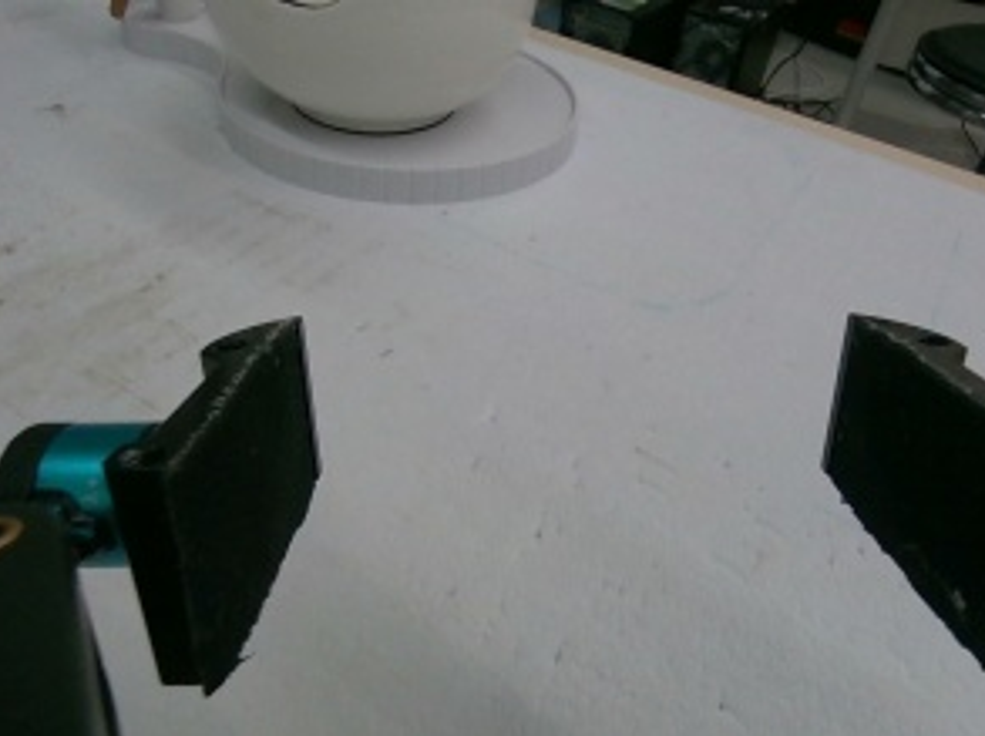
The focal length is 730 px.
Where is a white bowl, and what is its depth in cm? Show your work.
Position in the image: (378, 62)
Opposite edges: (243, 65), (505, 65)
Apparent span = 505 - 243 = 262 px
Real span ≈ 10.2 cm
Distance from the camera = focal length * real span / apparent span = 730 * 10.2 / 262 = 28.4 cm
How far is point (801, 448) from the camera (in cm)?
21.8
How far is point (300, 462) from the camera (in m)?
0.106
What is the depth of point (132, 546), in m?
0.071
